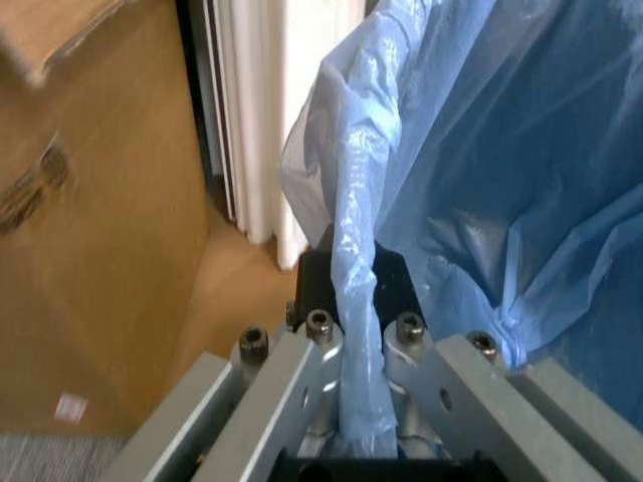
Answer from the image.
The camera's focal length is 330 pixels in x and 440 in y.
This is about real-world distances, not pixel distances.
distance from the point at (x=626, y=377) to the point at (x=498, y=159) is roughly 120 millimeters
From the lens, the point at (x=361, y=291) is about 97 millimeters away.
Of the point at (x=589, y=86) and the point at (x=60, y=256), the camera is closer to the point at (x=589, y=86).
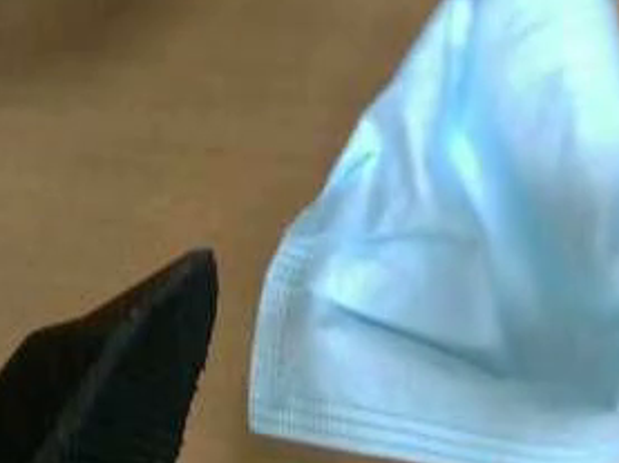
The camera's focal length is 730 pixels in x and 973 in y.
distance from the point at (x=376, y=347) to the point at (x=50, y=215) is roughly 98 millimeters
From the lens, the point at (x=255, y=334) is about 170 millimeters away.
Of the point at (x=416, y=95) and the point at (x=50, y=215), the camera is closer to the point at (x=416, y=95).
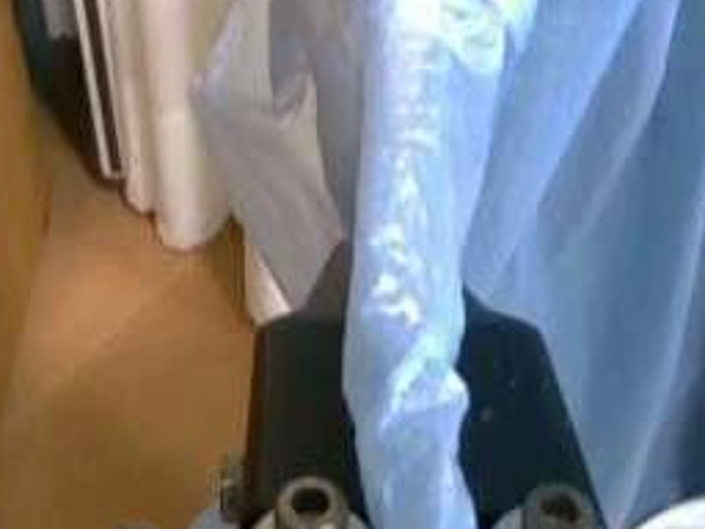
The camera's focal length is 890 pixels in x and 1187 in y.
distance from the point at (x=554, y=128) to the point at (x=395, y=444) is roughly 111 millimeters
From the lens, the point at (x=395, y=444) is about 96 millimeters away.
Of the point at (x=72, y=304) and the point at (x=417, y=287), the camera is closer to the point at (x=417, y=287).
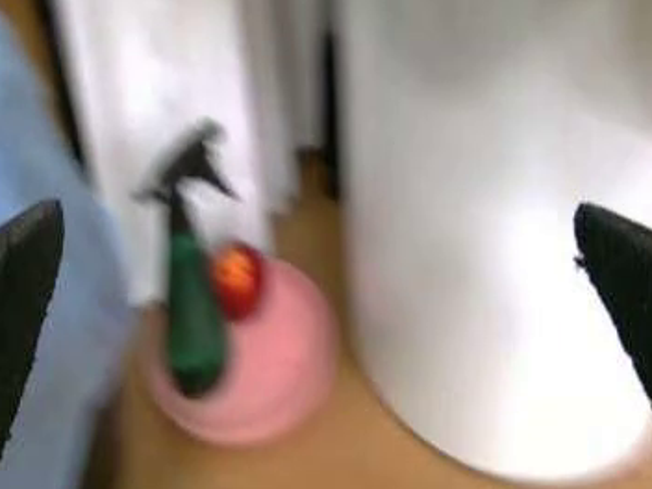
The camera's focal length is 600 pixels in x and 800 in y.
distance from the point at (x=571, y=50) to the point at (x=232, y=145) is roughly 381 millimeters
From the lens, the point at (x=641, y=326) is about 107 millimeters away.
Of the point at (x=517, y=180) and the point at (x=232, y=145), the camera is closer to the point at (x=517, y=180).
